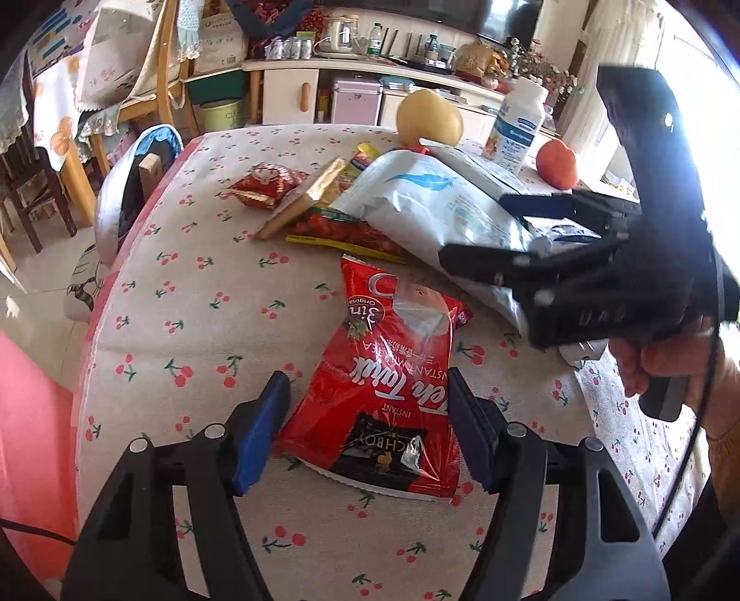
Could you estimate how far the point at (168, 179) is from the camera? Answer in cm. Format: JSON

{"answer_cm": 22.0}

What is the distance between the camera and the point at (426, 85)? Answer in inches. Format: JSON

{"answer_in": 44.0}

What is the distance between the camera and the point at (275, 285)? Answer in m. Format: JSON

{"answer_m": 0.158}

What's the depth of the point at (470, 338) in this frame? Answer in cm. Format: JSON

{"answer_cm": 15.6}

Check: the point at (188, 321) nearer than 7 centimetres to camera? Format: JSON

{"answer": false}

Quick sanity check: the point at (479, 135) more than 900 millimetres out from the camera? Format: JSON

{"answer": true}

